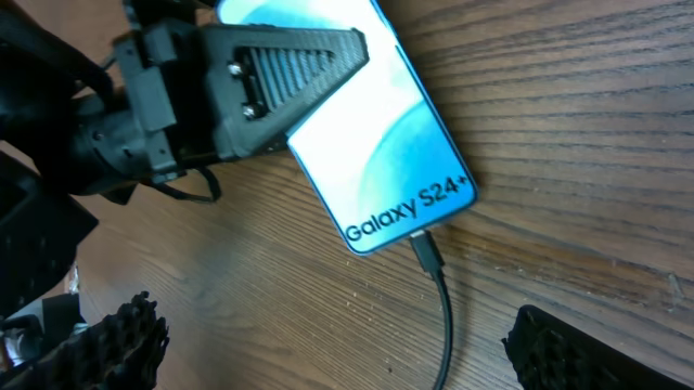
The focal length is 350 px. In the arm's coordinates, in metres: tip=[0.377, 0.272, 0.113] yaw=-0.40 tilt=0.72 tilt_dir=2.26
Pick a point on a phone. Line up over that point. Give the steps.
Phone: pixel (372, 145)
Spot straight below the gripper: (482, 237)
Offset right in the image ≈ -0.047 m
Offset up in the image ≈ 0.049 m
Image right, in the arm's axes = (cos(yaw), sin(yaw)) = (cos(-0.40), sin(-0.40)) = (0.921, -0.389)
Image up, in the arm's axes = (-sin(yaw), cos(yaw)) = (0.389, 0.921)
Move = offset right × image right + offset up × image up = -0.047 × (0.921, -0.389) + 0.049 × (0.389, 0.921) = (-0.024, 0.063) m
New position = tip + move = (0.377, 0.272) + (-0.024, 0.063) = (0.353, 0.335) m
Length of the move = √((-0.024)² + 0.063²) = 0.067 m
Already lined up (within 0.02 m)? 0.067 ≥ 0.02, so no
